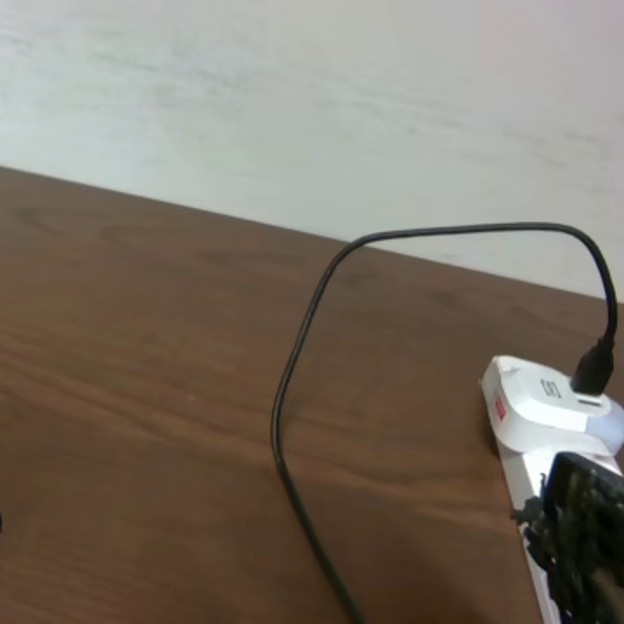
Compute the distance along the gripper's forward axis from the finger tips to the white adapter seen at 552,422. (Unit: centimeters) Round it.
That'd be 19 cm.
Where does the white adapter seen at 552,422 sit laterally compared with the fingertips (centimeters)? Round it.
Approximately 17 cm to the right.
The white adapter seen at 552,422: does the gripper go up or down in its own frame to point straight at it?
You'd move down.
